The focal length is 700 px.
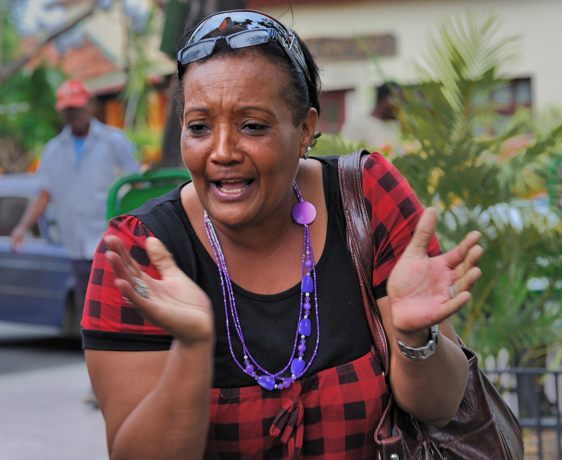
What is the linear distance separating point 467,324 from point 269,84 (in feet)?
7.64

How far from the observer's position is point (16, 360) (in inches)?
271

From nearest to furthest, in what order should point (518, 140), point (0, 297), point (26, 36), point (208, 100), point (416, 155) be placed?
point (208, 100) → point (416, 155) → point (518, 140) → point (0, 297) → point (26, 36)

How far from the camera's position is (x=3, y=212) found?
6801 millimetres

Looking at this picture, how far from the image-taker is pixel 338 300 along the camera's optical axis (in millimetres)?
1941

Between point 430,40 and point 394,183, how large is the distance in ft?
6.08

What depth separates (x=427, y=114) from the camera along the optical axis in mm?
3625

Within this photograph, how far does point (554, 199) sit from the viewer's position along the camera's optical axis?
4.03 m

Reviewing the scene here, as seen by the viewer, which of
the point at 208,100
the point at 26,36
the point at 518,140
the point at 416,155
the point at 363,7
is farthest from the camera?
the point at 26,36

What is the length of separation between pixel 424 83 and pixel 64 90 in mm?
3208

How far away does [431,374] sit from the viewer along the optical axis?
5.77 ft

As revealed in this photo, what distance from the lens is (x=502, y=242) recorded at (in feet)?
12.1

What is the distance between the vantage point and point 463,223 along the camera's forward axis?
375 cm

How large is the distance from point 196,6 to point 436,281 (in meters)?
3.44

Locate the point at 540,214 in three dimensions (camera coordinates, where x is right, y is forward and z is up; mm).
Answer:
(1466, 3963, 89)

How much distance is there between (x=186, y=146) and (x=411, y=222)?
64cm

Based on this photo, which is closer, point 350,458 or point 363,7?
point 350,458

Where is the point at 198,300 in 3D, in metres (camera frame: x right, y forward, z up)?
(-0.19, 1.59, -0.16)

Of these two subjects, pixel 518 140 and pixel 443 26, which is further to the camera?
pixel 518 140

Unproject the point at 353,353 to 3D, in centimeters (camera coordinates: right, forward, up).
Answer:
(20, 190, -33)

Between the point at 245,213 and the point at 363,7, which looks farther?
the point at 363,7

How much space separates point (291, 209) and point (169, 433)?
2.45 feet

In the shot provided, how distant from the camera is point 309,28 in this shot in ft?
48.3
